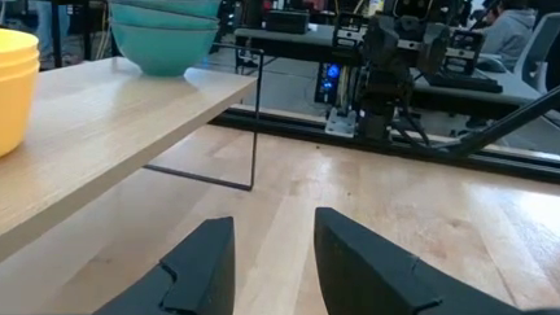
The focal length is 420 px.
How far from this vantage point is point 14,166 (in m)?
0.23

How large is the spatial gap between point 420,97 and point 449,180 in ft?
1.27

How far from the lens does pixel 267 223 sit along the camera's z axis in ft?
1.65

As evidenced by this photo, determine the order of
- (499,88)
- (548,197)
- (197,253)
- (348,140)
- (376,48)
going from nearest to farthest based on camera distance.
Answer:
(197,253) → (376,48) → (548,197) → (348,140) → (499,88)

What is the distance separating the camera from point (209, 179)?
59.7 cm

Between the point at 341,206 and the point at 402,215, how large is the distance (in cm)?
7.8

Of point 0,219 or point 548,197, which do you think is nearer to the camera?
point 0,219

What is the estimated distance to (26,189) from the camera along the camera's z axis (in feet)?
0.69

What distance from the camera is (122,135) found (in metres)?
0.30

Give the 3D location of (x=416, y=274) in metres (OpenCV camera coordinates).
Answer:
(0.022, 0.019, 0.073)

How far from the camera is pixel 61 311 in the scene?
0.32 metres

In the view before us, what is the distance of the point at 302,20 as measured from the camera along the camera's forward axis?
45.03 inches

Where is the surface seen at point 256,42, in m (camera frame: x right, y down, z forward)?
(-0.066, -0.302, 1.095)

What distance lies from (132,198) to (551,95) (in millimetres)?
684

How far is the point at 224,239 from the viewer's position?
0.09 metres

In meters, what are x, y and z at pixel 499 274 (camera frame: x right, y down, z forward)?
(0.226, 0.121, 0.464)

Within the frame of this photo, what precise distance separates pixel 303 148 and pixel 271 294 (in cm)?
42.8

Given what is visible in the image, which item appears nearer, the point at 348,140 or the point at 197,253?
the point at 197,253

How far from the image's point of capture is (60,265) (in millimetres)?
377

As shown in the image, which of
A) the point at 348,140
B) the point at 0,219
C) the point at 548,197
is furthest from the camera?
the point at 348,140

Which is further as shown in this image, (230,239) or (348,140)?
(348,140)

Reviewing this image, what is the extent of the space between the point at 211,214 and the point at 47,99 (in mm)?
234

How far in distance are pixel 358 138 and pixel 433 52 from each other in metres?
0.28
